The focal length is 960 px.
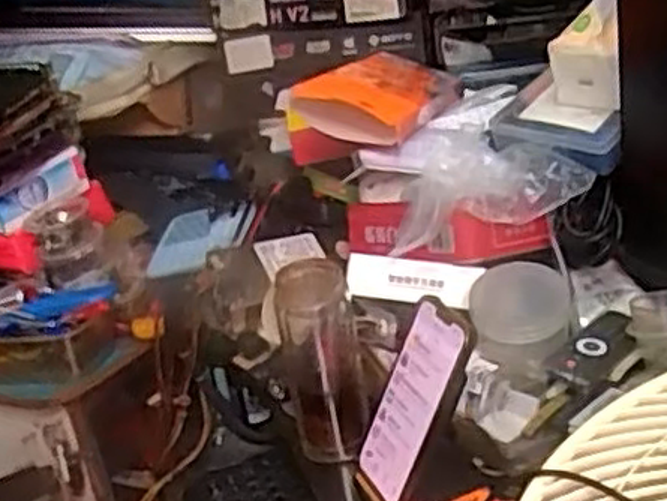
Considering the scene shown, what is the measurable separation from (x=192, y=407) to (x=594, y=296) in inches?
18.51

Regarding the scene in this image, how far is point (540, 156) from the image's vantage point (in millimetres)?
877

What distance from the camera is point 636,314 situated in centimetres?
81.6

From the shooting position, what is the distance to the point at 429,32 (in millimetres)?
1140

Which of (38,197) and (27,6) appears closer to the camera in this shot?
(38,197)

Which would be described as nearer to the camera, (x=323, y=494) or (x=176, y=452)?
(x=323, y=494)

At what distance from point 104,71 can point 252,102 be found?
0.199m

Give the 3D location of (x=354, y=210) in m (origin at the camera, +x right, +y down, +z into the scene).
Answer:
(0.022, -0.041, 0.993)

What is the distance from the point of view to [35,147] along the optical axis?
1.131 m

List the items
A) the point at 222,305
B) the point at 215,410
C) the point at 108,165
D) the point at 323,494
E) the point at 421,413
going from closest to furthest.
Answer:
the point at 421,413, the point at 323,494, the point at 222,305, the point at 215,410, the point at 108,165

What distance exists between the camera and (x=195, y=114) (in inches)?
54.33

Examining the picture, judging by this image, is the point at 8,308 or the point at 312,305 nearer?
the point at 312,305

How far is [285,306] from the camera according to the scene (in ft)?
2.654

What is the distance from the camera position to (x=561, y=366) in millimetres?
800

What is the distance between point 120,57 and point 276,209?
31.5 centimetres

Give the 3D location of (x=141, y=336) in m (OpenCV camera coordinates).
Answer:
(-0.221, 0.099, 1.118)

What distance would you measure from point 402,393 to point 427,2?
540 millimetres

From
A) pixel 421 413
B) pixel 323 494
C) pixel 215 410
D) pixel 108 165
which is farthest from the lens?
pixel 108 165

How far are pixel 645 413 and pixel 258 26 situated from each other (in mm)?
894

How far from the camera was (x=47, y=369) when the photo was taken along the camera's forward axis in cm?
108.0

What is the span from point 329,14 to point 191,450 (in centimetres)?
54.9

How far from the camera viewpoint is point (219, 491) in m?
1.027

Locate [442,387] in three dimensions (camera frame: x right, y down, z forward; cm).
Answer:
(8.5, 10.7, 74.3)
